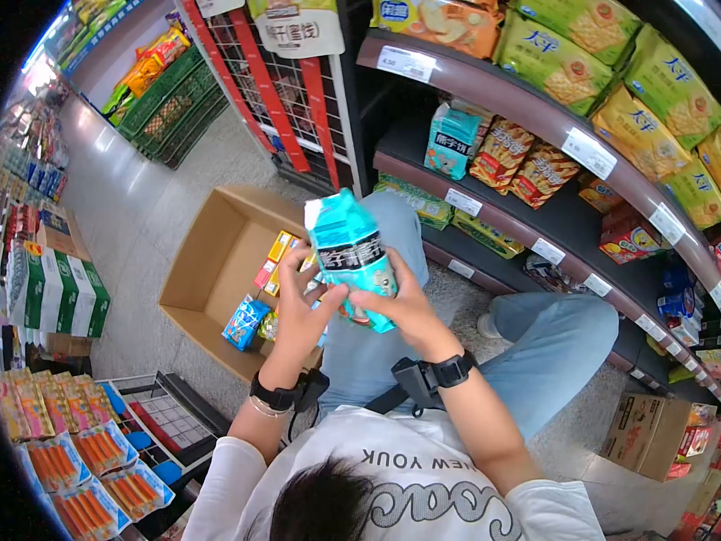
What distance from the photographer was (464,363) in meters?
0.305

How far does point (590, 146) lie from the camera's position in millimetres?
235

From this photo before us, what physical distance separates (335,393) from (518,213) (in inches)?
20.79

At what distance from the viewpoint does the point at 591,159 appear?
0.792 feet

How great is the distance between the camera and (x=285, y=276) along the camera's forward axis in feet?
1.065

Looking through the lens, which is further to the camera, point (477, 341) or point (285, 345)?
point (477, 341)

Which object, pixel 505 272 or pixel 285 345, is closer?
pixel 285 345

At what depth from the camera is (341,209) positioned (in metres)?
0.278

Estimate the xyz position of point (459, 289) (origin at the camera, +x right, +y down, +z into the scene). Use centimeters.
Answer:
(33.4, 6.5, 89.7)

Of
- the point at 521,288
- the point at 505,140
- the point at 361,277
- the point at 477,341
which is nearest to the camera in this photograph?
the point at 361,277

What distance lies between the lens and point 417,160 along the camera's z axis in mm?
558

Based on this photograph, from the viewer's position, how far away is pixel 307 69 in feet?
1.172

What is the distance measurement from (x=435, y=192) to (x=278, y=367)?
1.532 feet

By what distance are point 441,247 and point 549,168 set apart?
0.457m

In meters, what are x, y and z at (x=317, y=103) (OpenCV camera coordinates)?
(-0.084, -0.295, 0.426)

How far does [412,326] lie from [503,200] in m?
0.403

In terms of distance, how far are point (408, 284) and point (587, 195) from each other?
558mm

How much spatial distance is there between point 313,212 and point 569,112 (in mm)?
351

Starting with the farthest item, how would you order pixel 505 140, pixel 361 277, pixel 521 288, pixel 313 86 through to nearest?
1. pixel 521 288
2. pixel 505 140
3. pixel 313 86
4. pixel 361 277

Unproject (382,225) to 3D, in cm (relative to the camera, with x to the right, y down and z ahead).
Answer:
(3.4, -7.1, 43.3)

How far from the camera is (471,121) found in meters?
0.407

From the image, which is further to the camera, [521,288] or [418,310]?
[521,288]

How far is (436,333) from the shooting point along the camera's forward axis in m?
0.310
